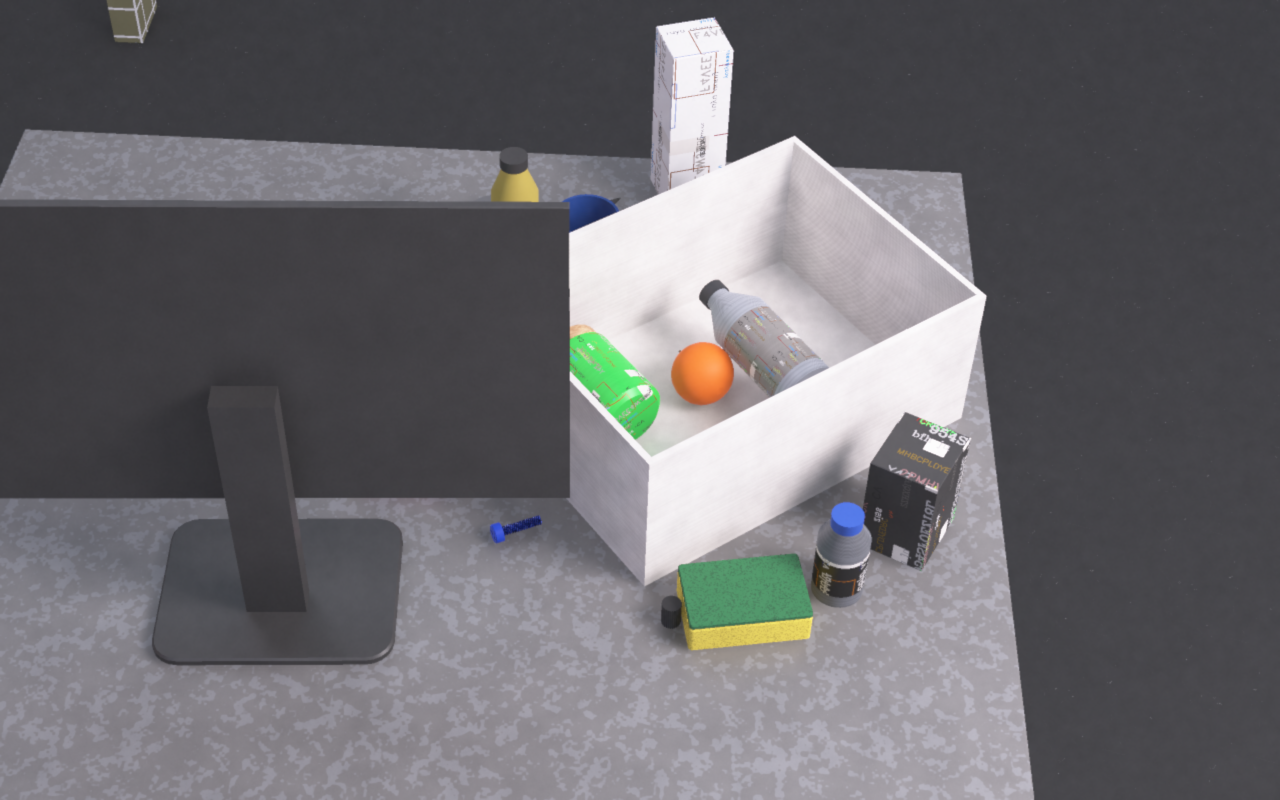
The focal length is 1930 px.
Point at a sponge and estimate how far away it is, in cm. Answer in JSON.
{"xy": [744, 601], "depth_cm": 176.9}
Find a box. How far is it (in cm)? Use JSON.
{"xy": [690, 102], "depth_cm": 210.7}
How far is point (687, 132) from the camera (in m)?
2.14
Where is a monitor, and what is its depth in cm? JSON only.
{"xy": [283, 391], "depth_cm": 161.4}
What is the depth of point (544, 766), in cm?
168.3
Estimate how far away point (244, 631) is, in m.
1.76
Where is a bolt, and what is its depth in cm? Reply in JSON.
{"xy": [512, 528], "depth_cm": 185.6}
